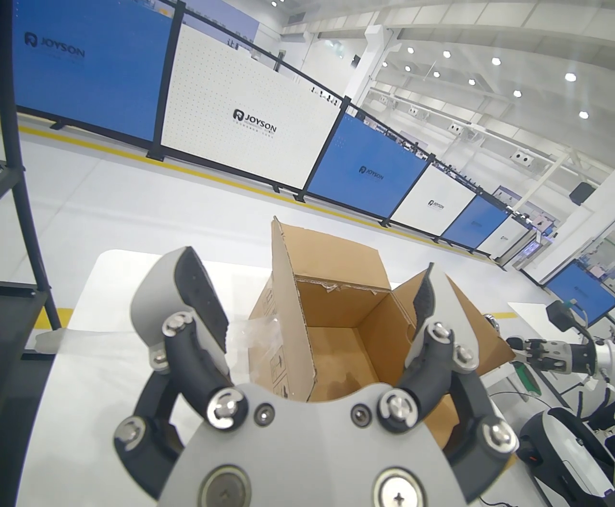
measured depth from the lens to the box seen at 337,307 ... 0.5 meters
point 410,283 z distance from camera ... 0.5 meters
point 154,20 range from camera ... 1.5 meters
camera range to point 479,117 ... 5.8 meters
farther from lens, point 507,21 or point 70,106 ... Point 507,21
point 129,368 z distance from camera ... 0.3 meters
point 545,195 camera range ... 5.1 meters
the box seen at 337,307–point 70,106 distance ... 2.6 meters
